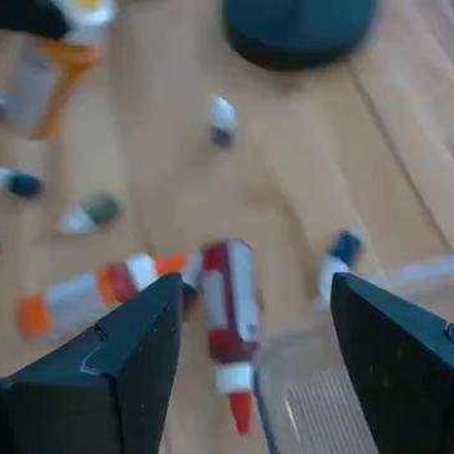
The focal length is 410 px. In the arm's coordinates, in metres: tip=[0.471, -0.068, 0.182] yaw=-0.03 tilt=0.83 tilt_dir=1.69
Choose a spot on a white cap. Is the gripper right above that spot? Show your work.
White cap: pixel (235, 377)
Going straight down, the gripper lands at: (285, 376)
Error right in the image: about -0.030 m
Error up in the image: about -0.003 m
Image right, in the arm's axes = (cos(yaw), sin(yaw)) = (cos(-0.03), sin(-0.03)) = (1.000, -0.030)
Image up, in the arm's axes = (-sin(yaw), cos(yaw)) = (0.030, 1.000)
Move = error right * image right + error up * image up = -0.030 * (1.000, -0.030) + (-0.003) * (0.030, 1.000) = (-0.030, -0.002) m
New position = tip + move = (0.471, -0.068) + (-0.030, -0.002) = (0.441, -0.070) m
Length of the move = sqrt((-0.030)^2 + (-0.002)^2) = 0.030 m
Lined up (within 0.02 m)? 0.030 >= 0.02, so no
